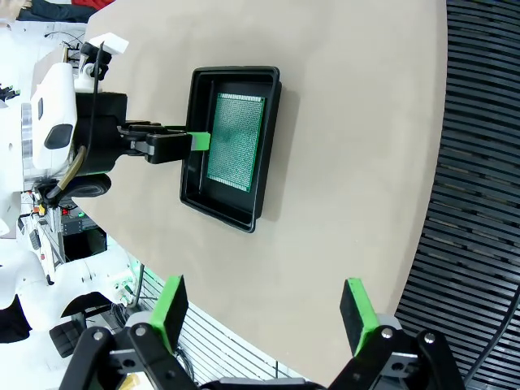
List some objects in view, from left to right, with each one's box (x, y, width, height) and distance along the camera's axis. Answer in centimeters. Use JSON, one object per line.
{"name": "black plastic tray", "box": [180, 67, 101, 165], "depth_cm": 38.3}
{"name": "green perforated circuit board", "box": [207, 93, 58, 100], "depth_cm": 36.1}

